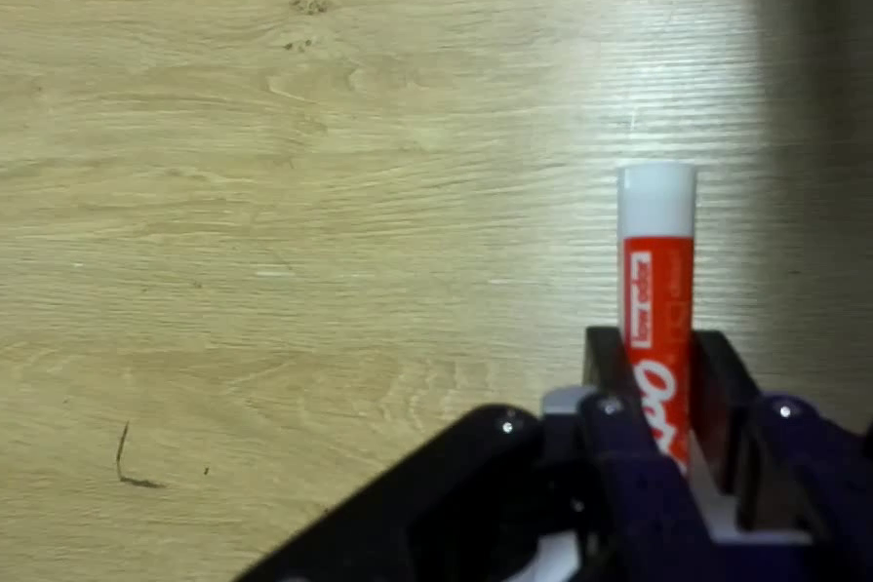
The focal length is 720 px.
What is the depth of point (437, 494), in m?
0.106
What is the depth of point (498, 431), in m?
0.123
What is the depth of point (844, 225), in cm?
30.7
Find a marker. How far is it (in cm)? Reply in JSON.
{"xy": [656, 183], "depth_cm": 16.9}
